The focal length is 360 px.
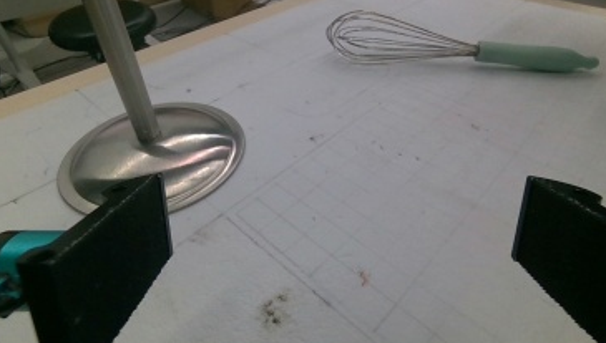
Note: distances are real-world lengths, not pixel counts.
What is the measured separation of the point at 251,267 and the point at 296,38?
34.2cm

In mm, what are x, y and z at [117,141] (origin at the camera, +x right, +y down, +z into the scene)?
(-152, -25, 295)

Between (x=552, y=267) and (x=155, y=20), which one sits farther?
(x=155, y=20)

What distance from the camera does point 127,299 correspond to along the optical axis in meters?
0.07

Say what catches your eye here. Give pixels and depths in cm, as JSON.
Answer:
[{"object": "whisk", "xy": [454, 48], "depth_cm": 40.9}]

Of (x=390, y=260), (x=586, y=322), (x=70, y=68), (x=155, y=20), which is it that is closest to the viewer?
(x=586, y=322)

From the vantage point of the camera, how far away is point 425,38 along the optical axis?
1.510 feet

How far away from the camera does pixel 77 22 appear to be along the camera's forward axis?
3.575 ft

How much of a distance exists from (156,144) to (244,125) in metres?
0.08

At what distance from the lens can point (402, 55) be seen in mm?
428

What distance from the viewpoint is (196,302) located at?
0.668 ft

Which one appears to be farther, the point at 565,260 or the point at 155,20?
the point at 155,20

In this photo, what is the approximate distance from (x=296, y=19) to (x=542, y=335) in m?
0.48

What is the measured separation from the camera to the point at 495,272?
21.4cm

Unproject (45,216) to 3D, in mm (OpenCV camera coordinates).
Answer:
(-181, 32, 254)

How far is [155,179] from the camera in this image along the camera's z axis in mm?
87

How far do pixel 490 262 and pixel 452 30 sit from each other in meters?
0.37

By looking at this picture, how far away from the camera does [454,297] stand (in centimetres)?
20.3
